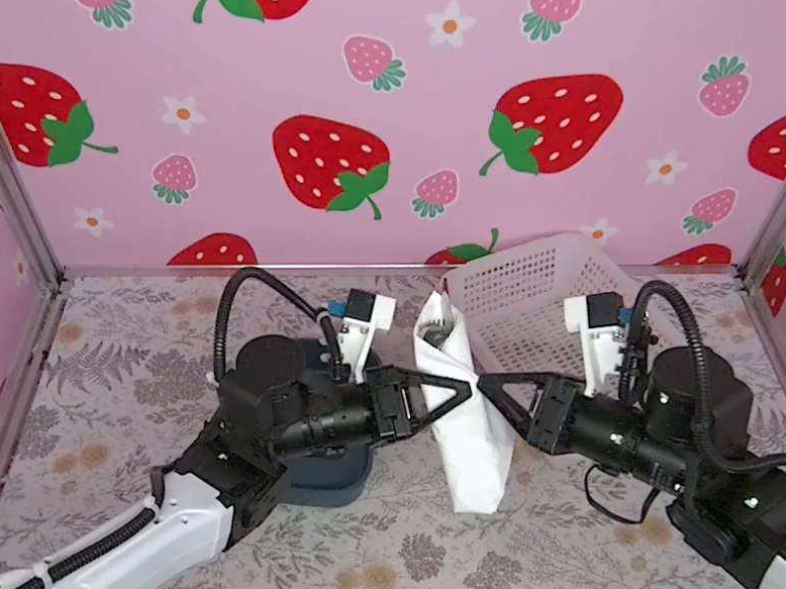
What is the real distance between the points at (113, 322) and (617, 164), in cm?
82.3
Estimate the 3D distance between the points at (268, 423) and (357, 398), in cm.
9.1
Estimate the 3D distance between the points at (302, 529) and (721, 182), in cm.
83.8
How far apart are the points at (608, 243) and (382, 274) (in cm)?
38.7
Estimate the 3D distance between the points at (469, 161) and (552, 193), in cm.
14.7
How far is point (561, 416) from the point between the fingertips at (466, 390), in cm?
11.2
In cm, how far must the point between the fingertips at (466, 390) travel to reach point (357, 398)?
11.2
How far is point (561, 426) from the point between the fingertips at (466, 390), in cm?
11.3
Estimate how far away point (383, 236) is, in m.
1.232
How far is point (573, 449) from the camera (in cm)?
64.5
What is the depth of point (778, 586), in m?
0.517
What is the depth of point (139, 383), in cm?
110.3
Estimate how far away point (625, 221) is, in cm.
121.8
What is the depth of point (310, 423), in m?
0.661
